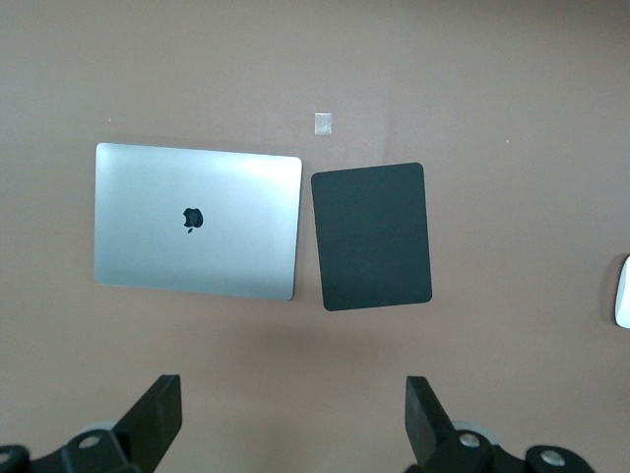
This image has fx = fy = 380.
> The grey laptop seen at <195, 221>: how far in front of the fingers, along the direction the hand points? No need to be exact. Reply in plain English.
About 402 millimetres along the axis.
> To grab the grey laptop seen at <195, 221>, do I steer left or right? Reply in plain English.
Left, as far as I can tell.
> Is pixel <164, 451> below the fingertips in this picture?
Yes.
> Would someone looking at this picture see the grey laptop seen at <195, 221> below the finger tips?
No.
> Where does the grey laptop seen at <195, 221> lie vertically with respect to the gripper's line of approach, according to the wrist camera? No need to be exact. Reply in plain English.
56 millimetres up in the tool frame.
